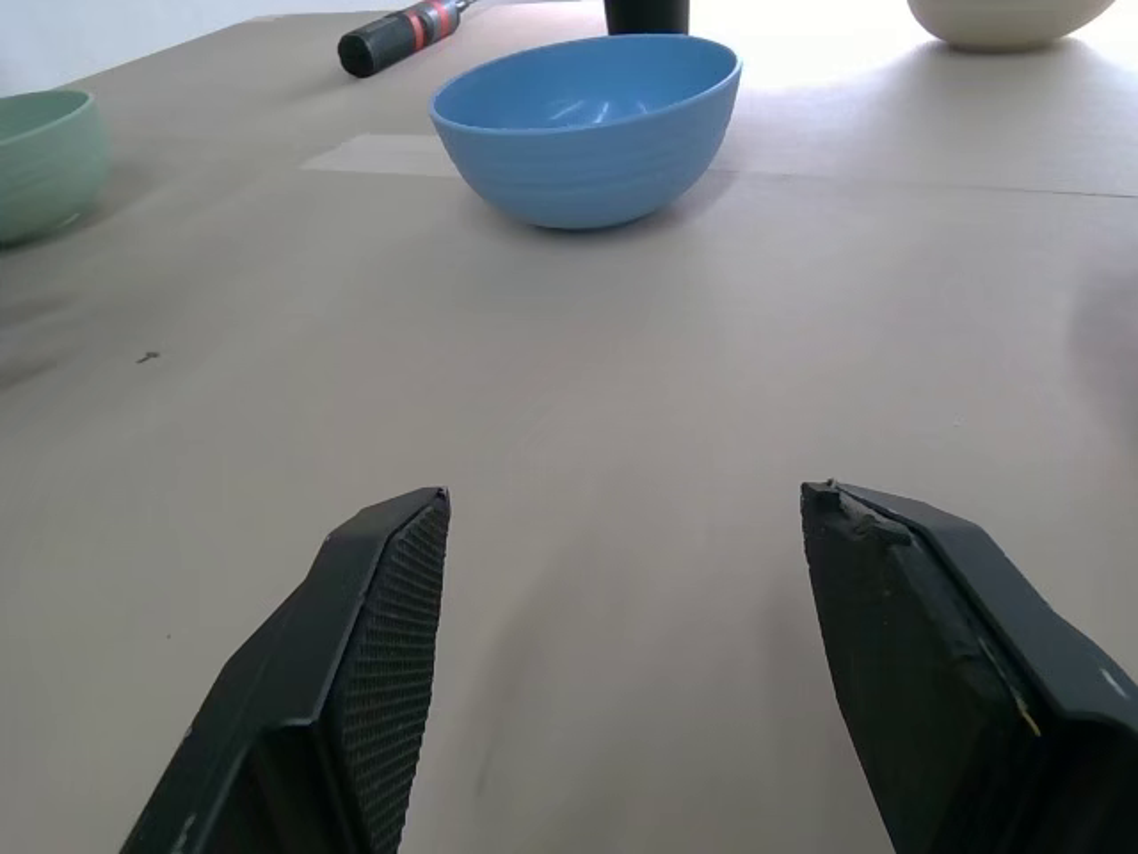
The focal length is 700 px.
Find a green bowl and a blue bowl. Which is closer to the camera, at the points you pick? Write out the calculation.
Green bowl: pixel (54, 143), depth ≈ 35.9 cm
Blue bowl: pixel (630, 123), depth ≈ 24.6 cm
Depths: 24.6 < 35.9
Closer to the camera: blue bowl
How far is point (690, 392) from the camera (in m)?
0.210
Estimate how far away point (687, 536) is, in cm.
16.5
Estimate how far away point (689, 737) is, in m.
0.118
